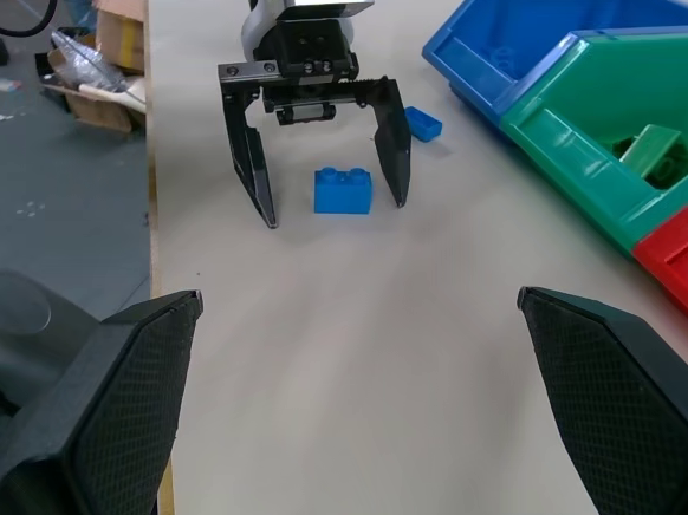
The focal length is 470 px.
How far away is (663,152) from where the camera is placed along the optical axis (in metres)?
0.253

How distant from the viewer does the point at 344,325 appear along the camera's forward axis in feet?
0.695

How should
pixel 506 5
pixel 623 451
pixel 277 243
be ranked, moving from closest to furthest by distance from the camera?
pixel 623 451 < pixel 277 243 < pixel 506 5

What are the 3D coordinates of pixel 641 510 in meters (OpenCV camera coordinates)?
(0.041, 0.035, 0.064)

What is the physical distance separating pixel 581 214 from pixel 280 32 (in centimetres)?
19.9

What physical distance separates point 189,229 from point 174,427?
17.9 centimetres

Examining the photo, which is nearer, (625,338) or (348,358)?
(625,338)

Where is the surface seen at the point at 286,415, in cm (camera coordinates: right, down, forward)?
(-2.2, 6.1, 17.9)

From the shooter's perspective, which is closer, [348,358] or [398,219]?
[348,358]

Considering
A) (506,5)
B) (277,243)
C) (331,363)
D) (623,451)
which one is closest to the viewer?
(623,451)

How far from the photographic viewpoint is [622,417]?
68mm

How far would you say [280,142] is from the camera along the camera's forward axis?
1.030ft

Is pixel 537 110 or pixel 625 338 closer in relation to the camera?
pixel 625 338

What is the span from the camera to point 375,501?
0.519 ft

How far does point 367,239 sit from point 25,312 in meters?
0.258

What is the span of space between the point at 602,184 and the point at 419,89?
18.7 centimetres

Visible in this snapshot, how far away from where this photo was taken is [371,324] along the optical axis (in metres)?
0.213

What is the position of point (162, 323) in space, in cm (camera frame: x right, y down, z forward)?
(-3.1, 1.1, 8.0)

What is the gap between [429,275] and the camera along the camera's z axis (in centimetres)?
23.7

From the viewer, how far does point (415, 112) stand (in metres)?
0.327

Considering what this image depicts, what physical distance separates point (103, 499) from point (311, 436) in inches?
4.80

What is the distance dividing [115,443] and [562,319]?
7.6 centimetres

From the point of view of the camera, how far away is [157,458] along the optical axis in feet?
0.248
